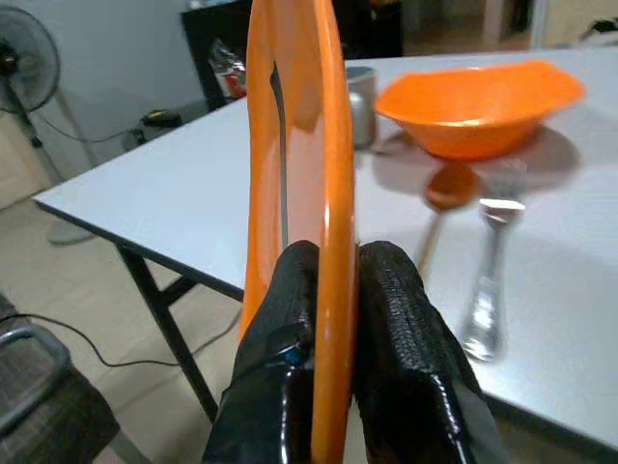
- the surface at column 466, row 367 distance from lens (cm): 6.3
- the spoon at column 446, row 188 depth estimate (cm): 33.2
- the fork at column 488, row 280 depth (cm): 24.2
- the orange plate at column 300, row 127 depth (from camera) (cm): 13.7
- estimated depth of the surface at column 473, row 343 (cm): 20.8
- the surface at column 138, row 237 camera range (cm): 37.9
